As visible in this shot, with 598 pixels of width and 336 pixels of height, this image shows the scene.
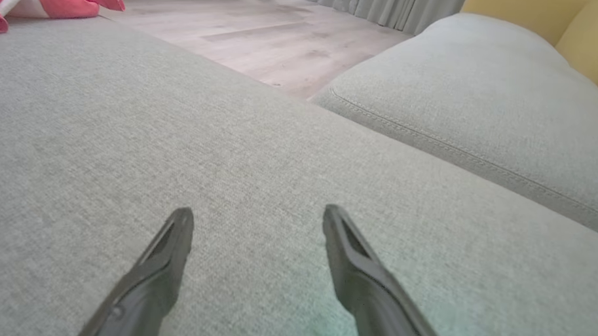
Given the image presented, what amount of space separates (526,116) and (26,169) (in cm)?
53.5

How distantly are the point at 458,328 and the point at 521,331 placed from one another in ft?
0.094

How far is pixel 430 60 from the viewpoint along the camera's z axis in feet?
1.962

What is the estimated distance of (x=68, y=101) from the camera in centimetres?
16.9

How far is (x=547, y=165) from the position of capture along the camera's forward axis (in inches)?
15.40

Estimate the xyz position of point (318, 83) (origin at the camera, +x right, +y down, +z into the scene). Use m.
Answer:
(0.082, -0.376, 1.500)

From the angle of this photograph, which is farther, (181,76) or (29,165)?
(181,76)

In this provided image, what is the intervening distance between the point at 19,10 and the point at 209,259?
32.6 cm

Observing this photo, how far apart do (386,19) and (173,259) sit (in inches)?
145.00

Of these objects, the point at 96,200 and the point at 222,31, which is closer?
the point at 96,200

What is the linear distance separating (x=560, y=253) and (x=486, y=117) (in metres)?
0.289

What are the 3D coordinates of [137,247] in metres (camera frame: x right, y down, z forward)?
(-0.056, 0.027, 0.104)

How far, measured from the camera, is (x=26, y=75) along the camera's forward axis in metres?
0.183

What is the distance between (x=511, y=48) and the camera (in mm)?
985

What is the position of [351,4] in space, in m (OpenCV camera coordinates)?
(0.511, -1.636, 3.446)

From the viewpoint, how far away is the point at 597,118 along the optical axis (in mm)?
543

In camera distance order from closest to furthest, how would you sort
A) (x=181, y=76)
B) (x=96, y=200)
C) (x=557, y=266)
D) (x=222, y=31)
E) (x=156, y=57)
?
(x=96, y=200)
(x=557, y=266)
(x=181, y=76)
(x=156, y=57)
(x=222, y=31)

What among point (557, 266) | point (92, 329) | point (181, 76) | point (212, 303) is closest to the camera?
point (92, 329)

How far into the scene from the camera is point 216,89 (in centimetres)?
24.3

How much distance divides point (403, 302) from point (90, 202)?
0.113 meters

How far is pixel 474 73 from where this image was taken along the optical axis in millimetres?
577

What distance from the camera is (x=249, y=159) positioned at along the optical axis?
0.551 feet

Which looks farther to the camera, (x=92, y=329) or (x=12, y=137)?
(x=12, y=137)
